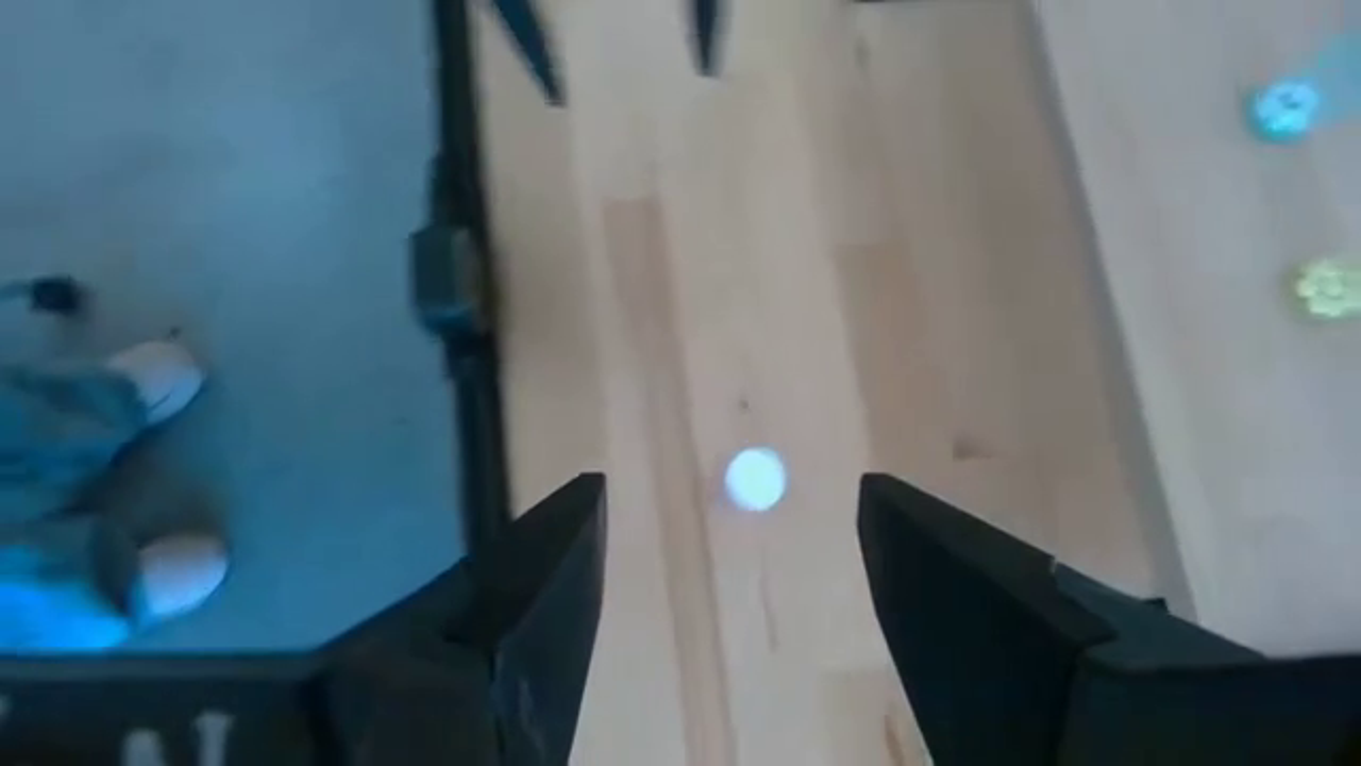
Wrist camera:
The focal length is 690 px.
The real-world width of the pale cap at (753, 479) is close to 28 millimeters.
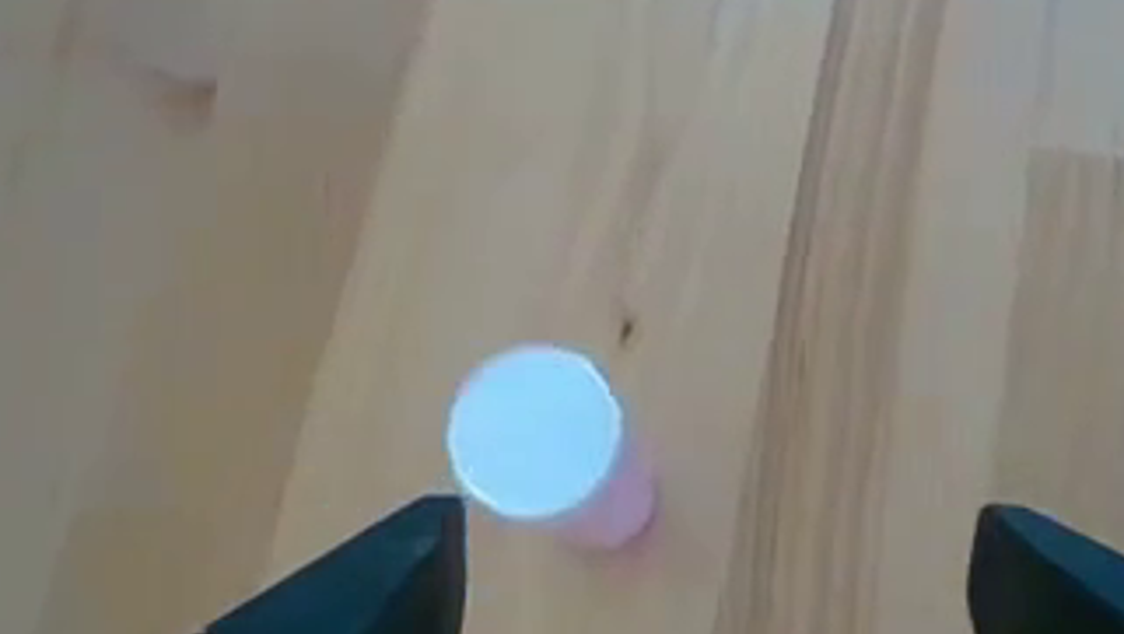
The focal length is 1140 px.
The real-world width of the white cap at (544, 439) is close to 27 millimeters.
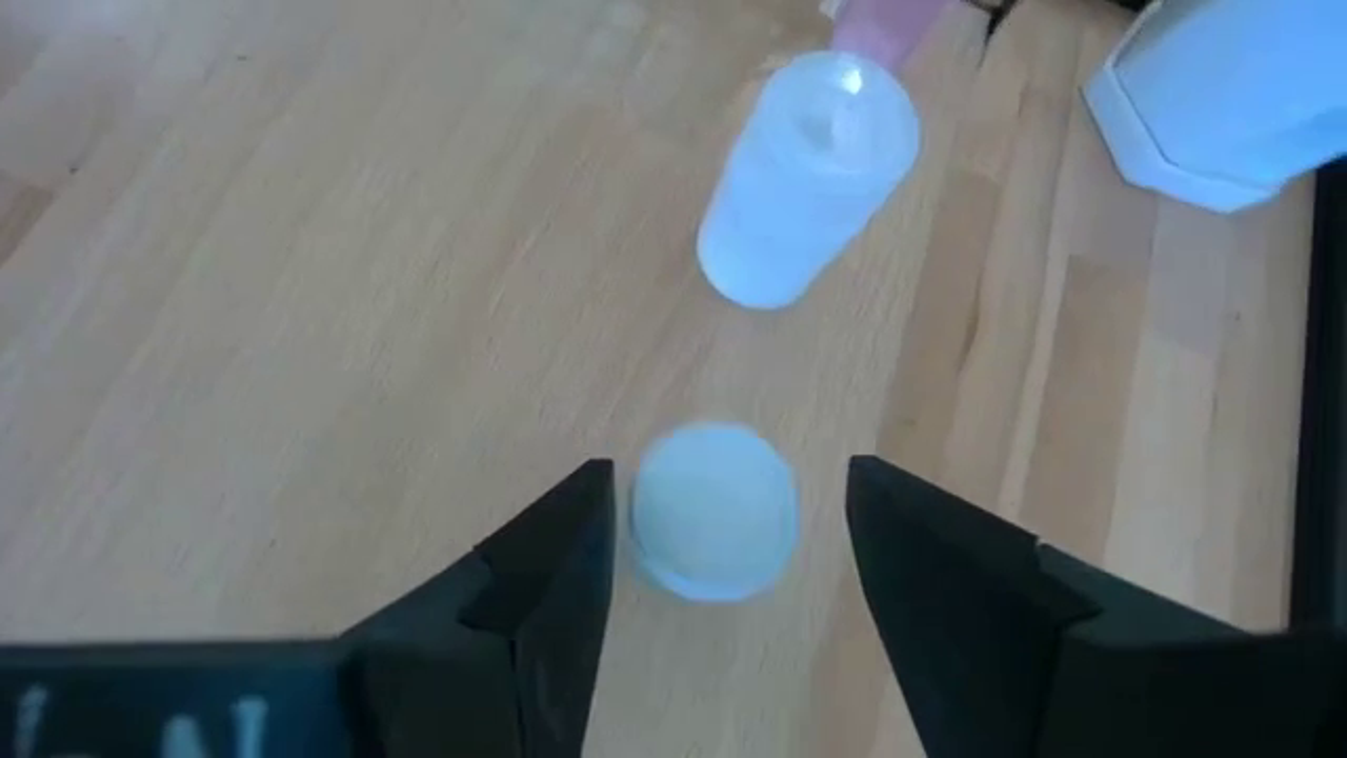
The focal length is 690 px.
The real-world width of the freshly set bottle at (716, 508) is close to 26 millimeters.
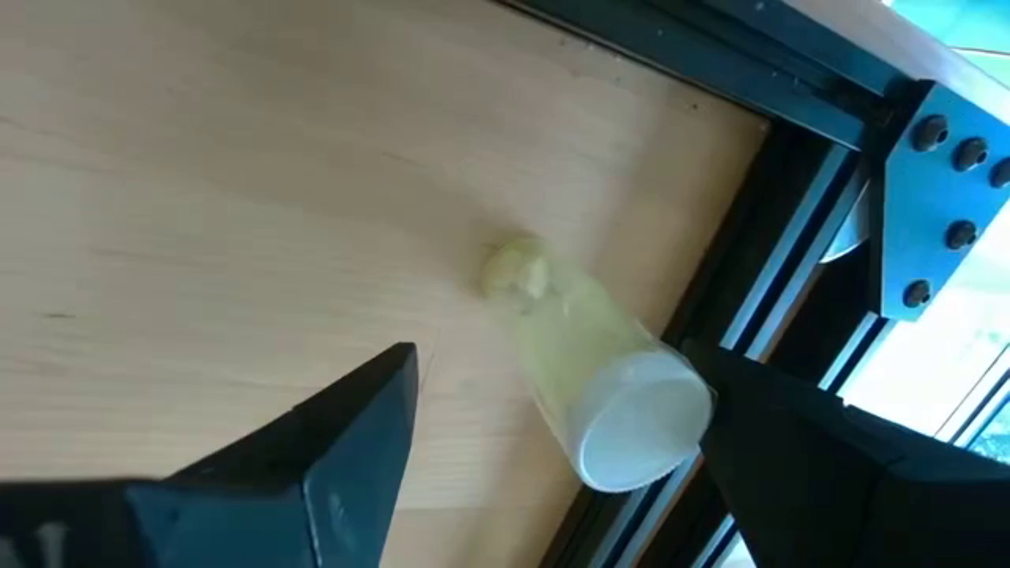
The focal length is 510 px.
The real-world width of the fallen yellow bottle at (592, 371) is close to 25 millimeters.
